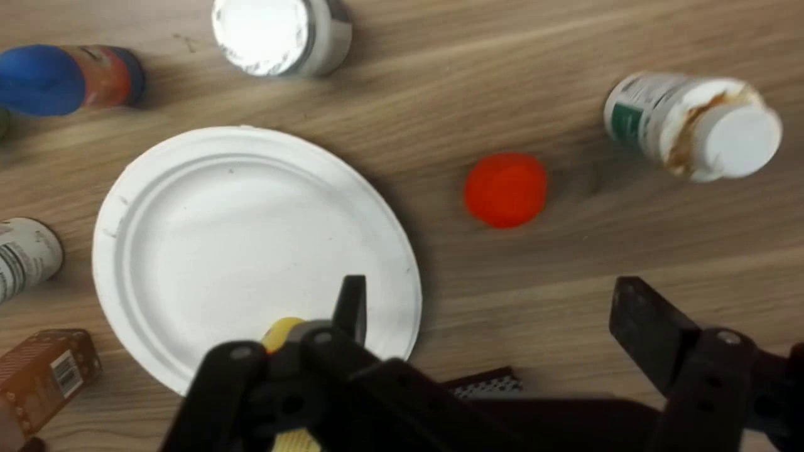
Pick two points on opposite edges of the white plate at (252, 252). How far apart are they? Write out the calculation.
True size ≈ 20.9 cm
Edges: (93, 277), (402, 228)
Apparent size = √((402 − 93)² + (277 − 228)²) = 313 px
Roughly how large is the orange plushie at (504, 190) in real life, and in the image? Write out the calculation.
True size ≈ 4.4 cm
Edges: (463, 190), (546, 190)
Apparent size = 546 − 463 = 83 px
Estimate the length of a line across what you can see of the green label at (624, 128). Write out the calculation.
True size ≈ 1.8 cm
Edges: (623, 141), (628, 106)
Apparent size = √((628 − 623)² + (141 − 106)²) = 35 px
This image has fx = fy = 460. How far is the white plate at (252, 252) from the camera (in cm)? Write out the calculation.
Distance from the camera = focal length × true size / apparent size = 460 × 20.9 / 313 = 30.7 cm
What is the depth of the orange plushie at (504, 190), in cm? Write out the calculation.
Distance from the camera = focal length × true size / apparent size = 460 × 4.4 / 83 = 24.4 cm
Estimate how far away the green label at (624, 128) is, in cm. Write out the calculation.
Distance from the camera = focal length × true size / apparent size = 460 × 1.8 / 35 = 23.7 cm
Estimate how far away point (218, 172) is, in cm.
28.8
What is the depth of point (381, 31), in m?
0.26
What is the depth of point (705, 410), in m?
0.08
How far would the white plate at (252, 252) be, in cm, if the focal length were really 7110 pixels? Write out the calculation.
Distance from the camera = focal length × true size / apparent size = 7110 × 20.9 / 313 = 474.8 cm
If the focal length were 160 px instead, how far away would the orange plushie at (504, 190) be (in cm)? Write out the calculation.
Distance from the camera = focal length × true size / apparent size = 160 × 4.4 / 83 = 8.5 cm
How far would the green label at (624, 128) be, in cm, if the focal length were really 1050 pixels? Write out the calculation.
Distance from the camera = focal length × true size / apparent size = 1050 × 1.8 / 35 = 54.0 cm
